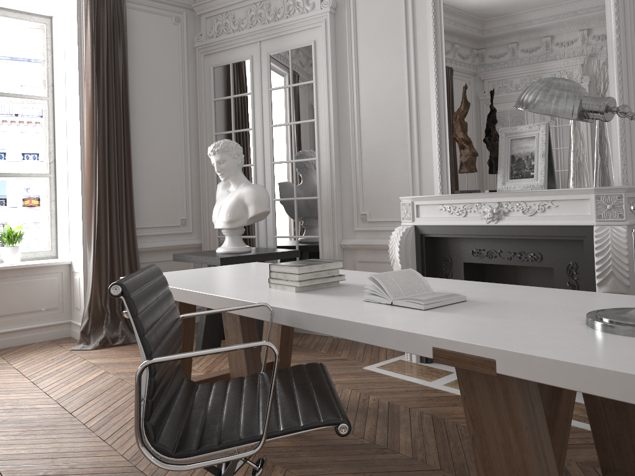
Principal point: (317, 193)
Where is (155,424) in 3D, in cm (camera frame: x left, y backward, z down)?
(40, -135, 57)

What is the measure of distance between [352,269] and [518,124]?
5.82 feet

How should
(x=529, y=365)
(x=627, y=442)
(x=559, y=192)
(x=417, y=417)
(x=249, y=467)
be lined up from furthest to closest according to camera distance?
(x=559, y=192)
(x=417, y=417)
(x=249, y=467)
(x=627, y=442)
(x=529, y=365)

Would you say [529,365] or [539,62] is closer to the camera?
[529,365]

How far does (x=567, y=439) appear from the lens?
1622mm

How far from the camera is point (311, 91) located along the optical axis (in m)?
4.72

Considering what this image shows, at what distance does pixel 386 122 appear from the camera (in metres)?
4.39

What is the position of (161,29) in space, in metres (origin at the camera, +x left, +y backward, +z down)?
(1.51, -5.31, -1.59)

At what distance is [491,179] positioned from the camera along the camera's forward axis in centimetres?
375

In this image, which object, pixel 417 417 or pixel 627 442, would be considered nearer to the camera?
pixel 627 442

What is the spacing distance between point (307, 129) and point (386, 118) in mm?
723

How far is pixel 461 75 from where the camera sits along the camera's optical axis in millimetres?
3928

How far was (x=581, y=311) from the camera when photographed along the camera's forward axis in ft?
5.37

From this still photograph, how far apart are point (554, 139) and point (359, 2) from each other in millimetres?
2006

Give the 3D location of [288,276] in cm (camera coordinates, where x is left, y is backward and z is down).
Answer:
(12, -225, 34)

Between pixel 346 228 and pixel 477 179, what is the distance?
1219mm

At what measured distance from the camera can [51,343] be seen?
4.72 meters

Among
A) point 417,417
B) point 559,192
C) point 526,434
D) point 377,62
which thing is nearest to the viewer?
point 526,434

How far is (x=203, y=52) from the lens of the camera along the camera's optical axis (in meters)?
5.41

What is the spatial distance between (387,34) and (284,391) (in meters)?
3.39

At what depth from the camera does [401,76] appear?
14.2 feet

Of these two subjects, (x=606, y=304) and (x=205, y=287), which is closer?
(x=606, y=304)

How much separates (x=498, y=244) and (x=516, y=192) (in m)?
0.42
